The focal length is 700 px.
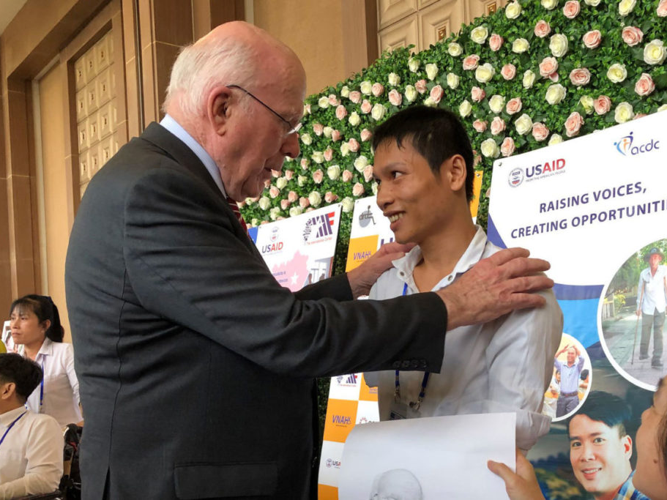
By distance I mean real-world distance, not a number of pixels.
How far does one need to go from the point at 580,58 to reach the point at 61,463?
10.7 ft

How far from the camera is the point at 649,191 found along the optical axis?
2561 mm

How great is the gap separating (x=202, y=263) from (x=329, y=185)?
3722mm

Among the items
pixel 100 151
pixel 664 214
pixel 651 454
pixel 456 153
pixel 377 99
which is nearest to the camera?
pixel 651 454

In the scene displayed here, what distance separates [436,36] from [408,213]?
369 cm

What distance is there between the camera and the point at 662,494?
0.94 metres

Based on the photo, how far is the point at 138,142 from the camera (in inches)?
58.2

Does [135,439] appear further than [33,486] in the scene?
No

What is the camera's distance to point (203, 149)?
1.52 m

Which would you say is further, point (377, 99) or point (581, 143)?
point (377, 99)

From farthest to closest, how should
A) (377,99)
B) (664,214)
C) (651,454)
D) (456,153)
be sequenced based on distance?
(377,99) > (664,214) > (456,153) > (651,454)

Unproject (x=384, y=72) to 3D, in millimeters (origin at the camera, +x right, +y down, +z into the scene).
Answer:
(316, -1108, 4361)

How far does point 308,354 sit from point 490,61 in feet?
9.11

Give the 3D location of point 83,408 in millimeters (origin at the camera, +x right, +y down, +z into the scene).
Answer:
(-523, 331, 1456)

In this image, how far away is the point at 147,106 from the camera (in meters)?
7.56

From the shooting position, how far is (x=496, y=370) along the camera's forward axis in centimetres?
141

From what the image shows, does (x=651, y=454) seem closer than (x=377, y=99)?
Yes

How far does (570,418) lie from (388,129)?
5.03 ft

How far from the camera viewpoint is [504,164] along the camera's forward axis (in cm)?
317

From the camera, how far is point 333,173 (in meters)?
4.80

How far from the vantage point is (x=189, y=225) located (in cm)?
128

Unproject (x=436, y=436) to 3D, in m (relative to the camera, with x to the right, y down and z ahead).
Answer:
(0.18, 0.33, 1.25)

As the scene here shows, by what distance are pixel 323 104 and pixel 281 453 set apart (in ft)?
12.5
